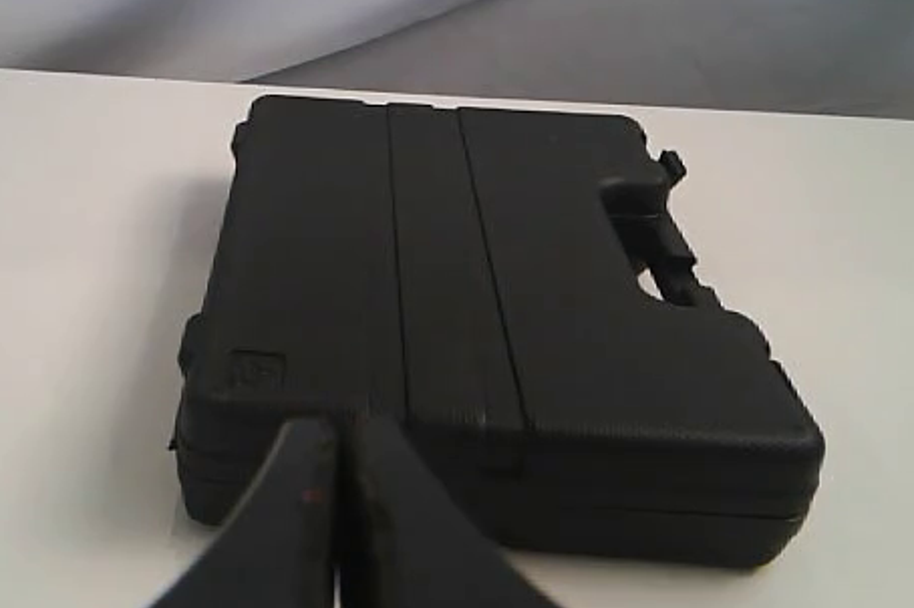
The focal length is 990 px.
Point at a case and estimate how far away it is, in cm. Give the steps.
Pixel: (425, 268)
Edge pixels: (206, 302), (768, 349)
Size in the image = sqrt((768 - 206)^2 + (349 - 302)^2) = 564 px
Physical size: about 20.8 cm
Distance from the camera = focal length * physical size / size in the image = 990 * 20.8 / 564 = 36.5 cm
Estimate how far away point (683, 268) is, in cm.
42.2
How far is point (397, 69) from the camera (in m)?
0.99
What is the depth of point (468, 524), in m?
0.09
